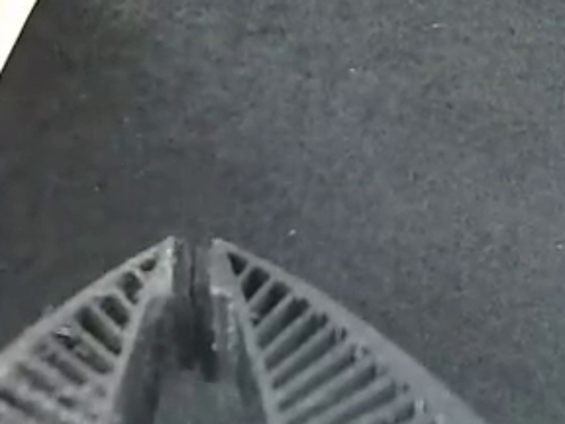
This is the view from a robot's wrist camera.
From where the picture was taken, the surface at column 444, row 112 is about 8 inches away.
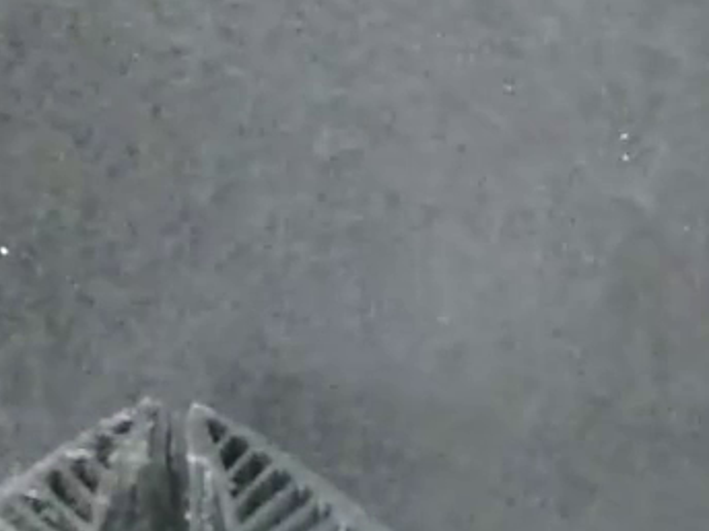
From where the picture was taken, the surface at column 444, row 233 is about 6 inches away.
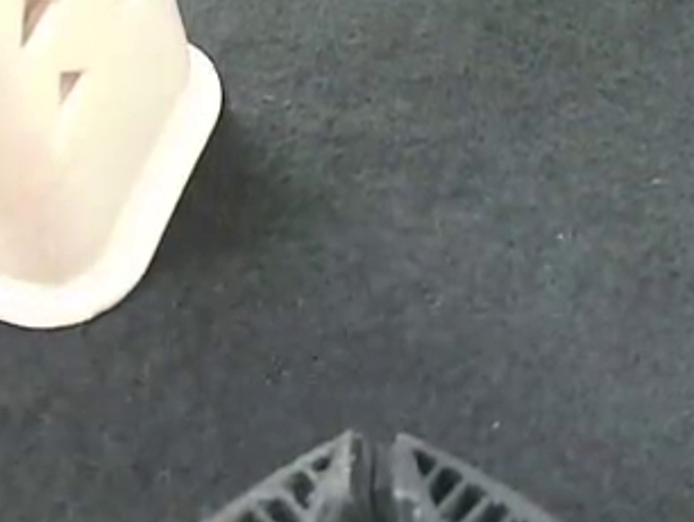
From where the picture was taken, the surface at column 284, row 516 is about 5 inches away.
